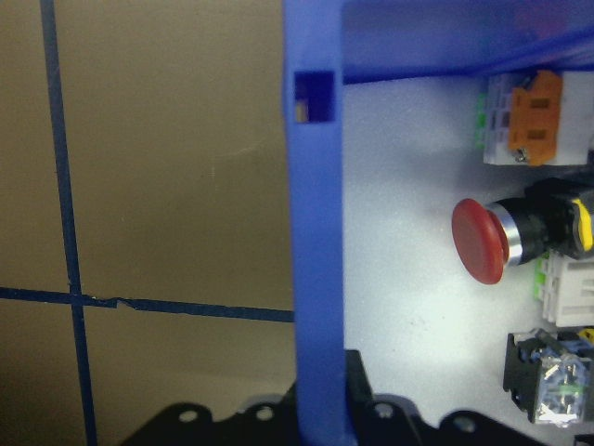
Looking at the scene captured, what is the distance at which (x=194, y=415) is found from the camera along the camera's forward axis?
110 millimetres

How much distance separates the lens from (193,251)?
319 millimetres

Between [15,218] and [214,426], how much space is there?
1.003 feet

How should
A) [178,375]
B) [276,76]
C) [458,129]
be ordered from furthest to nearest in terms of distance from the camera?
[178,375], [276,76], [458,129]

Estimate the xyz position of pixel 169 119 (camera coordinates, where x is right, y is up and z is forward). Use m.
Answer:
(-0.091, 0.072, 0.298)

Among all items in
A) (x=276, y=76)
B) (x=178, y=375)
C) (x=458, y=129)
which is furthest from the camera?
(x=178, y=375)

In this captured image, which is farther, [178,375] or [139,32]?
[178,375]

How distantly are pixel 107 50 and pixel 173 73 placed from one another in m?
0.048

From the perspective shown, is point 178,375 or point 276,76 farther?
point 178,375

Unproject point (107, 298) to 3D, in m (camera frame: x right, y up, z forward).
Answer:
(-0.152, -0.060, 0.337)

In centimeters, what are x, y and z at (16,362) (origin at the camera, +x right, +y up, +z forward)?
(-24.2, -11.9, 36.2)

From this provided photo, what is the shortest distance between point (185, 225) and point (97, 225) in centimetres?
6.9

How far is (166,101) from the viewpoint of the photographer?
29.6 centimetres

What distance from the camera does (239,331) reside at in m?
0.331

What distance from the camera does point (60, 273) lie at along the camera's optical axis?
0.337m

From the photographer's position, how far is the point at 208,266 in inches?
12.64

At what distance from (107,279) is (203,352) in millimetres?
94

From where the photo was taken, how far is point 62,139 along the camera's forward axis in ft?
1.019

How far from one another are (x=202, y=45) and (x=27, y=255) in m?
0.215

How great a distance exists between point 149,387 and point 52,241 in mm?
141

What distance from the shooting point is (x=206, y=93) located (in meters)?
0.291

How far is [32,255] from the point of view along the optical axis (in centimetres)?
33.7

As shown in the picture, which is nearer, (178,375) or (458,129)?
(458,129)
